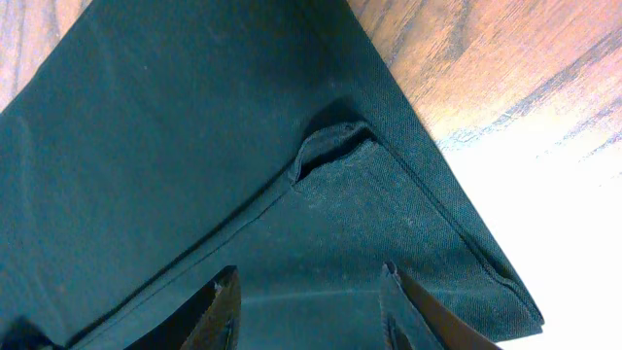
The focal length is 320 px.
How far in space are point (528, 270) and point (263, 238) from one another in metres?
0.149

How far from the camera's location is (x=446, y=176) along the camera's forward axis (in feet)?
0.526

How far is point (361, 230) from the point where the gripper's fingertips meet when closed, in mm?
94

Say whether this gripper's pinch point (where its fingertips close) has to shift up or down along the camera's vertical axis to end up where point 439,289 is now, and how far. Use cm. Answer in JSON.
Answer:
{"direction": "down", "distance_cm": 3.1}

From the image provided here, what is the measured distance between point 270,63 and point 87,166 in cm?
16.4

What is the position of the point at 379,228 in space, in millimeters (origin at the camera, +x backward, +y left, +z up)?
(-179, -41, -31)

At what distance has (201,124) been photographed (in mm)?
193

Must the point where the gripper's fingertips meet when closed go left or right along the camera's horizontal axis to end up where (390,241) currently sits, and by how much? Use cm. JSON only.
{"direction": "right", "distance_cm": 4.7}

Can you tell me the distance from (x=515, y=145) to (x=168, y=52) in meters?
0.193

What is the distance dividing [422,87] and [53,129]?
25.5 centimetres

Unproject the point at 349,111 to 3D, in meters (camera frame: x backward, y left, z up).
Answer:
(-0.165, -0.022, 0.033)

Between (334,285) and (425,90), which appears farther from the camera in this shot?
(334,285)

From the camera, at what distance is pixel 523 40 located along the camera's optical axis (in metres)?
0.135

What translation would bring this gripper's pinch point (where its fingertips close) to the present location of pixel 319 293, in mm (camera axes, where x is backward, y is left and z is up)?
(-110, -7, -43)

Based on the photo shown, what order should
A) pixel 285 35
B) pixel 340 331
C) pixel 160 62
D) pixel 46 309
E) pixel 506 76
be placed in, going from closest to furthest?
1. pixel 506 76
2. pixel 285 35
3. pixel 160 62
4. pixel 340 331
5. pixel 46 309

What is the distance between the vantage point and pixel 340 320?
0.678 ft

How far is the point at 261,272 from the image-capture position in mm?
214

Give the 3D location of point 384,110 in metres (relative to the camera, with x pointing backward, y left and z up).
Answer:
(-0.160, -0.039, 0.032)

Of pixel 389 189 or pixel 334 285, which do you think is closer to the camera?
pixel 389 189

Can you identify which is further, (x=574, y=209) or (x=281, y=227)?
(x=281, y=227)

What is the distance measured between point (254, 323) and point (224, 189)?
104 millimetres

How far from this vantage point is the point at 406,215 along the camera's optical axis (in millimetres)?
172

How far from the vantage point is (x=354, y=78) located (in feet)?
0.523

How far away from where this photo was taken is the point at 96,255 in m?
0.258

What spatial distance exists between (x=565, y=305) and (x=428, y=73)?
139 millimetres

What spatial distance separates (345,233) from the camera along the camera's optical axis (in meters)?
0.187

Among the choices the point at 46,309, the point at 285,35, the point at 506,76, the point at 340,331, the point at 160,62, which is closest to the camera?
the point at 506,76
